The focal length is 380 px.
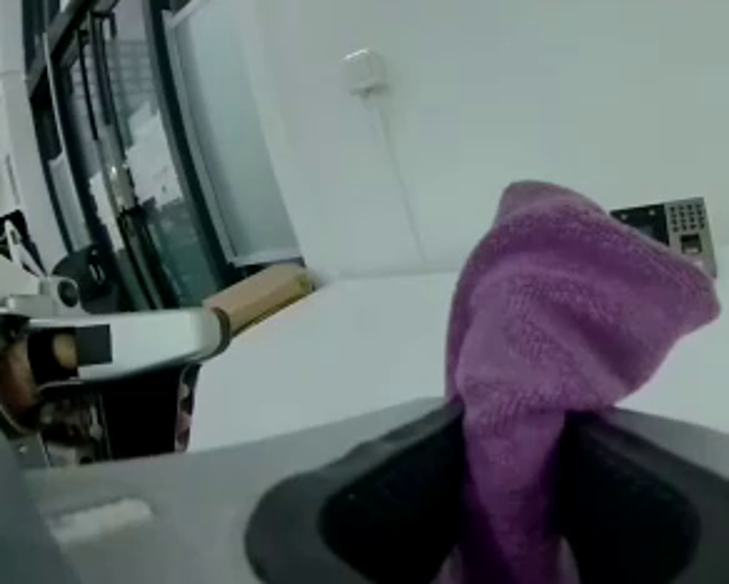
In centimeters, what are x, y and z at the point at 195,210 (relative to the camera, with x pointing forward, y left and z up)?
(191.3, 84.9, 37.2)

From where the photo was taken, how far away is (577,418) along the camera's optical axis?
86 millimetres

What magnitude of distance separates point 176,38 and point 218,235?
40.19 inches

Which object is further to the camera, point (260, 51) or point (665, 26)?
point (260, 51)

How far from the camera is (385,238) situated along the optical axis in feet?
3.31

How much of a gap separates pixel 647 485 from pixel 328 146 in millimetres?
1033

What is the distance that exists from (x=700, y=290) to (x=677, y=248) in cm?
50.1

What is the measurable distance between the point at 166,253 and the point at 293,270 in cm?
164.5

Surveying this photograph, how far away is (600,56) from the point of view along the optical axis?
0.53m

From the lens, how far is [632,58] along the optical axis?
0.50 metres

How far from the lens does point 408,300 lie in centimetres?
81.4

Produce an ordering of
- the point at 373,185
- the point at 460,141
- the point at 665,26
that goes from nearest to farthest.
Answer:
1. the point at 665,26
2. the point at 460,141
3. the point at 373,185

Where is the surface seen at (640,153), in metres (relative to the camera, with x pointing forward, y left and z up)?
(0.567, -0.530, 0.265)

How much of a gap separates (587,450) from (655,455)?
0.02 metres

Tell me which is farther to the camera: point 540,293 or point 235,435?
point 235,435

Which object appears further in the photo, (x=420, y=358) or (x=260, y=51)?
(x=260, y=51)

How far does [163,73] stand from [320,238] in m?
1.39

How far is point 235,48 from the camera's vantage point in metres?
1.47

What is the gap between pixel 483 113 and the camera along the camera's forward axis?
0.72 meters

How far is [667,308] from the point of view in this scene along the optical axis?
3.06 inches

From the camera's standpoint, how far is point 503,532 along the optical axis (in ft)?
0.30

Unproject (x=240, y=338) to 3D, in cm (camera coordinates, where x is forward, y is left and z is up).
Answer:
(98.5, 30.4, -11.5)

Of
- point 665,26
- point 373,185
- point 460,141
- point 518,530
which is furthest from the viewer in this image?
point 373,185
